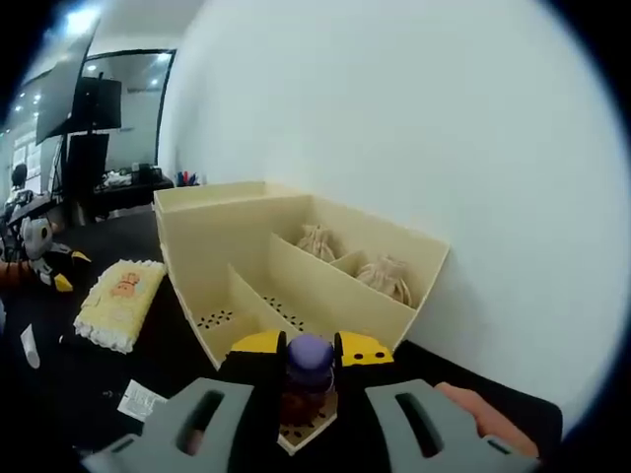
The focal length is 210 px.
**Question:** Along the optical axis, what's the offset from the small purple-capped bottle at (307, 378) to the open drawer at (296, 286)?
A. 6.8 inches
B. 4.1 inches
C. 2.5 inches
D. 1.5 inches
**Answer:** A

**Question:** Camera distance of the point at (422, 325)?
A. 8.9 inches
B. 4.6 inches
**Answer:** A

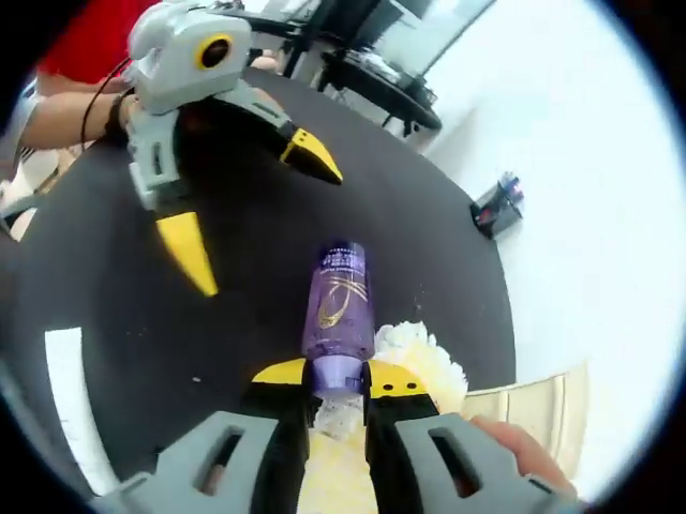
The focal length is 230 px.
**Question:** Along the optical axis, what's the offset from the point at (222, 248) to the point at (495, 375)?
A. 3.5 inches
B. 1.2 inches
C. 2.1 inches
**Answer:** A

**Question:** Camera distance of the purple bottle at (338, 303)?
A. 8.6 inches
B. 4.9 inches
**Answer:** B

